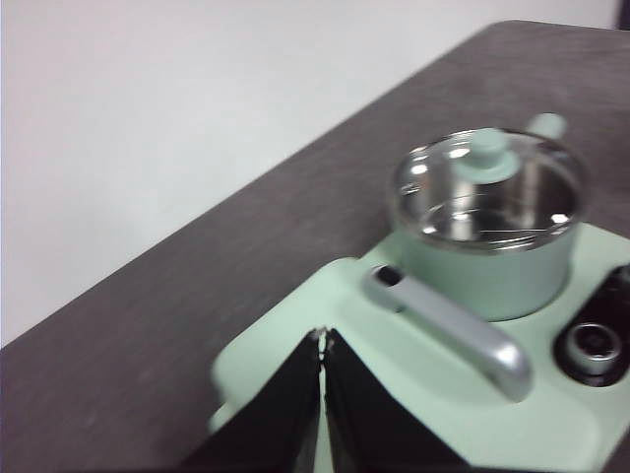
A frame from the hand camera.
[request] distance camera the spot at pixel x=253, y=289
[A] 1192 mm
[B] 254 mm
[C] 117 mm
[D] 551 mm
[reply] [D]
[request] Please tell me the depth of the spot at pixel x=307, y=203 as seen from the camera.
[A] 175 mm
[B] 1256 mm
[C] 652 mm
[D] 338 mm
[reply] [C]
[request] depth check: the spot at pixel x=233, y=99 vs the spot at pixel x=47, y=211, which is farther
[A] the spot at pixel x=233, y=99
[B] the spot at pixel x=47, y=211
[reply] [A]
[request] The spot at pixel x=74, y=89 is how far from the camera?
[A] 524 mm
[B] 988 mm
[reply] [A]
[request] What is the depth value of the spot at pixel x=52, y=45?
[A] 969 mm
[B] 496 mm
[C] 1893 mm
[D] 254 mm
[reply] [B]
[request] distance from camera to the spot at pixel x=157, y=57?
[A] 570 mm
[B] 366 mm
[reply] [A]
